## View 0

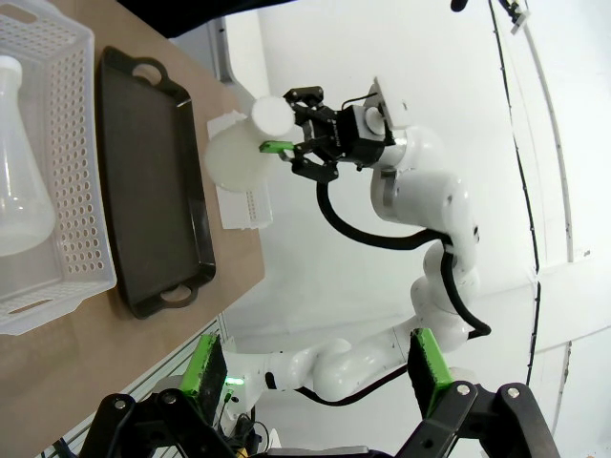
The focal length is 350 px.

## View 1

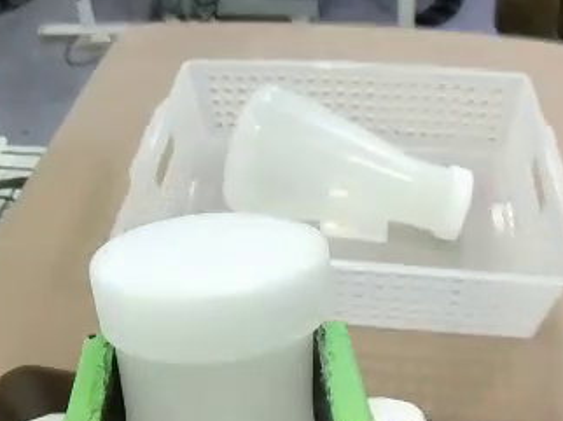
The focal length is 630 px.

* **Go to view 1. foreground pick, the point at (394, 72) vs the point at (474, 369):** the point at (474, 369)
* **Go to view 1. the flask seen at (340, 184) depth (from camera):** 43 cm
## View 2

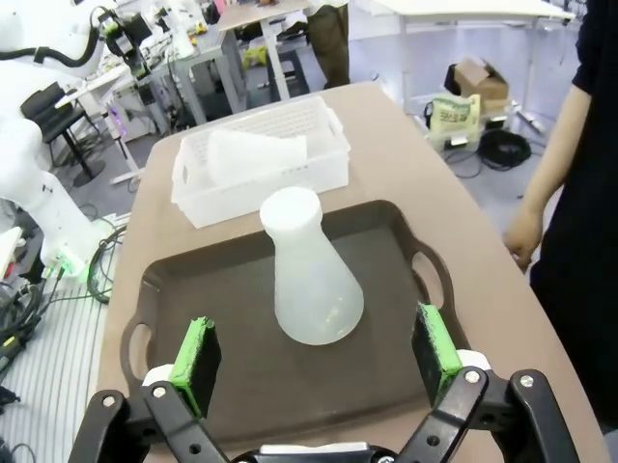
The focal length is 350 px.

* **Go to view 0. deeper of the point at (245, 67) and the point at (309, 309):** the point at (309, 309)
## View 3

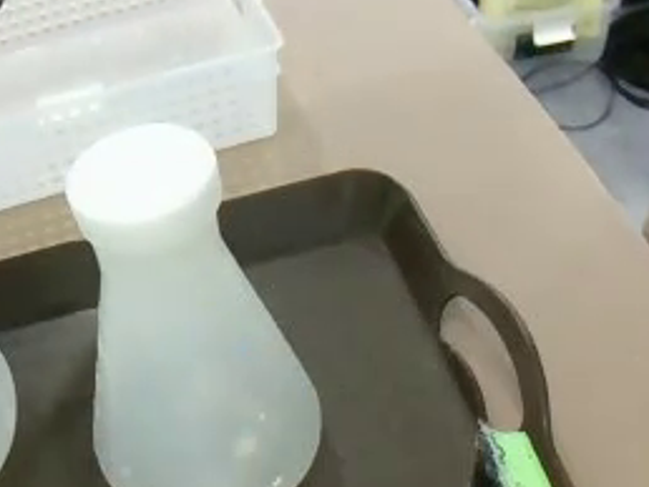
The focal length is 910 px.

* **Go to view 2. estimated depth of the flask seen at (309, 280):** 32 cm
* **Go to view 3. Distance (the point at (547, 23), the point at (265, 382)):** 178 cm
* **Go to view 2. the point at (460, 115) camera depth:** 171 cm
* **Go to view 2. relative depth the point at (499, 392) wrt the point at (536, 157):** -171 cm
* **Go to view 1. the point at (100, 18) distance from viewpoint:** 248 cm
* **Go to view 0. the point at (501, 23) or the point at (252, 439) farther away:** the point at (501, 23)
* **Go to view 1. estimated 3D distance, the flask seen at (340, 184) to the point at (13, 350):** 26 cm
